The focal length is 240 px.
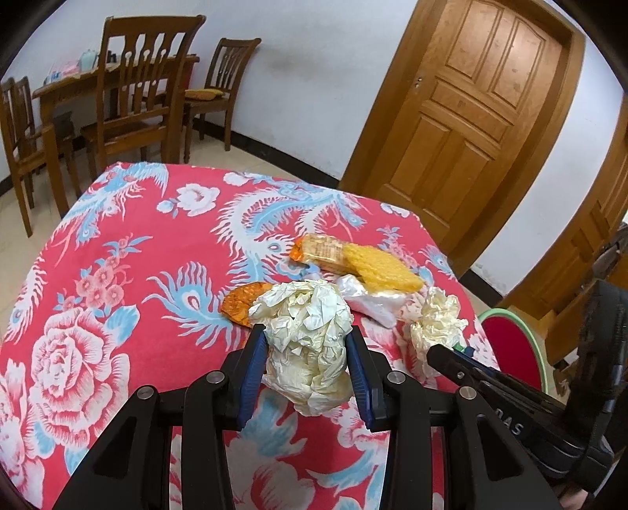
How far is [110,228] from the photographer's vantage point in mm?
201

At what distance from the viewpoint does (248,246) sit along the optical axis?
0.25 m

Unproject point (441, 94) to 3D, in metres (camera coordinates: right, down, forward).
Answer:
(0.791, -1.035, 0.997)

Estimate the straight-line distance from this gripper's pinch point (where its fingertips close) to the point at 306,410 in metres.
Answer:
0.04

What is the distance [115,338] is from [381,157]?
1.64 meters

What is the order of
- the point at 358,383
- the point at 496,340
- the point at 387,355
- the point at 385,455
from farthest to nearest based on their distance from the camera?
1. the point at 496,340
2. the point at 387,355
3. the point at 385,455
4. the point at 358,383

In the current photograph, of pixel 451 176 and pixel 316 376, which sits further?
pixel 451 176

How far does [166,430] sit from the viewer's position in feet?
0.19

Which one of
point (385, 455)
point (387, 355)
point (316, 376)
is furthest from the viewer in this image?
point (387, 355)

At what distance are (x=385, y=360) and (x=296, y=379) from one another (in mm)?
42

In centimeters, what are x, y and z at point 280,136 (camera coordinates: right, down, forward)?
(-19.3, -91.7, 150.1)

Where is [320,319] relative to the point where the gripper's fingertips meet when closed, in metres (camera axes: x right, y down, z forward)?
(0.005, -0.013, -0.029)

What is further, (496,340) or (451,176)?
(451,176)

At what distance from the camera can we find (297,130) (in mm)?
1417

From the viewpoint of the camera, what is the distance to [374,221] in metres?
0.37

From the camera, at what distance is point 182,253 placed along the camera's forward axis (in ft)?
0.70

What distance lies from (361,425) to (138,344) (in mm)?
180

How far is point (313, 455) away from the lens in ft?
0.43

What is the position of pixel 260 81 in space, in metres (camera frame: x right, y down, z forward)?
(-0.338, -1.315, 1.304)

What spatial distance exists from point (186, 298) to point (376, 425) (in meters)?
0.17

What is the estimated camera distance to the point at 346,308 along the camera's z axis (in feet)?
0.37

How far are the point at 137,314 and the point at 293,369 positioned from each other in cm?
14.1

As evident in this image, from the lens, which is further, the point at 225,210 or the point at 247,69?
the point at 247,69

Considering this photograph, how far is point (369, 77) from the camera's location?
100.6 centimetres

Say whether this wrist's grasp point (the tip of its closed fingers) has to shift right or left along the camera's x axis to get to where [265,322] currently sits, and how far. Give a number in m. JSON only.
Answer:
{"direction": "left", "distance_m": 0.022}

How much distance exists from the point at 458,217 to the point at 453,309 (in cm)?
149.0

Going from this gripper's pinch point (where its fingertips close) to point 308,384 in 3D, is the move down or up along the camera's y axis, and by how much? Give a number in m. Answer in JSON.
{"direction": "down", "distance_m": 0.019}
